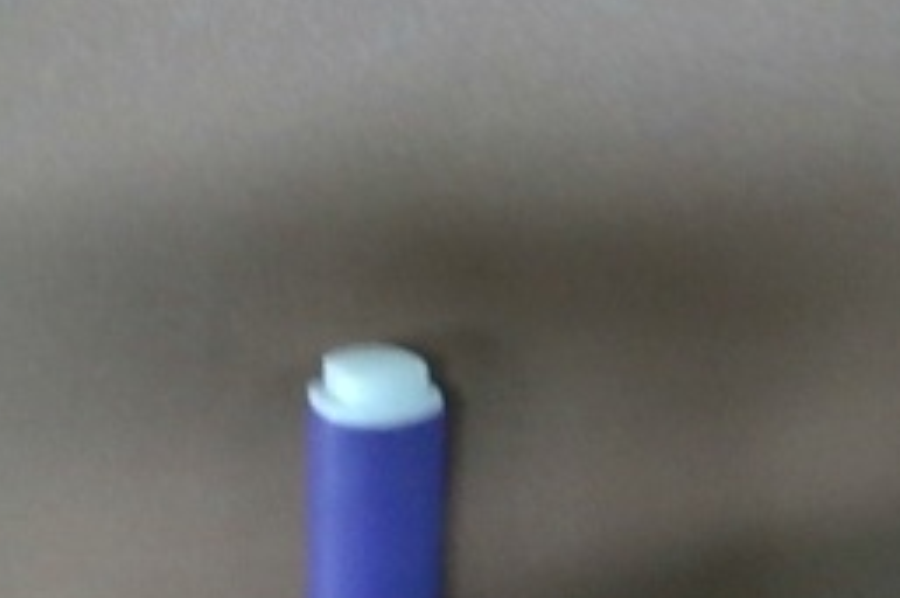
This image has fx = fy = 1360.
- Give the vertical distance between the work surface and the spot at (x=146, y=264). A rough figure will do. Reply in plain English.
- It's 0 mm up.
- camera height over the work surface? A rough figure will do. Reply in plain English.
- The camera is at 150 mm.
